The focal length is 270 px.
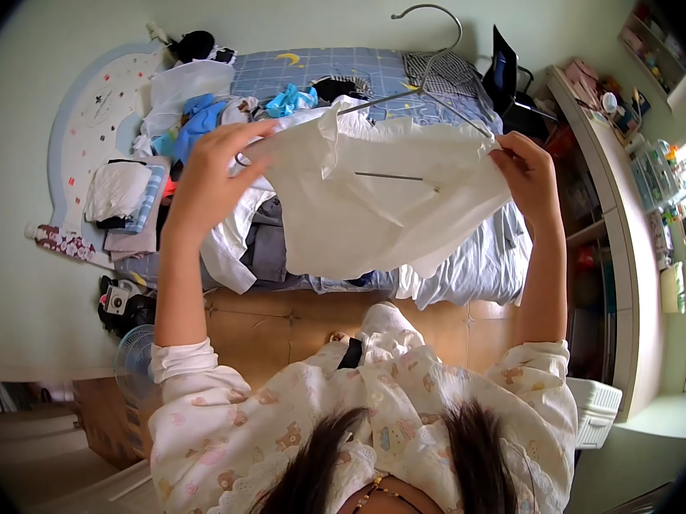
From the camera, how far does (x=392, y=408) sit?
0.785 feet

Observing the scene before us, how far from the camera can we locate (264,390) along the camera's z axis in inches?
12.53

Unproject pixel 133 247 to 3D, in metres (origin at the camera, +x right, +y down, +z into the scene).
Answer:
(-0.987, -0.046, 0.959)

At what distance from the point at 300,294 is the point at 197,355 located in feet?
3.753

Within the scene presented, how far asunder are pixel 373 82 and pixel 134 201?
1356 millimetres

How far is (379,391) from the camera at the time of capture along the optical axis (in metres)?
0.273

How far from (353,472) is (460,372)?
0.663 feet

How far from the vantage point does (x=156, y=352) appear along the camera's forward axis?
270 mm

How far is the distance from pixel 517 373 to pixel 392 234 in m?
0.297

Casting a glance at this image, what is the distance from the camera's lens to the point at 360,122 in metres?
0.257

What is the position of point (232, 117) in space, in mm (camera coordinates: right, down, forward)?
(-511, -656, 1034)

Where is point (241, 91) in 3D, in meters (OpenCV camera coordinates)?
(-0.580, -0.971, 1.239)

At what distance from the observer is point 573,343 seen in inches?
55.78

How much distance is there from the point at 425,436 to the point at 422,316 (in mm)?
1258

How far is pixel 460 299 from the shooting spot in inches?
40.40

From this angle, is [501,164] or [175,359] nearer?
[501,164]

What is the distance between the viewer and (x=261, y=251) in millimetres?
926

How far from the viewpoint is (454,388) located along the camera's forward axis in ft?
0.880

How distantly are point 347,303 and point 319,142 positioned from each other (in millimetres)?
1258
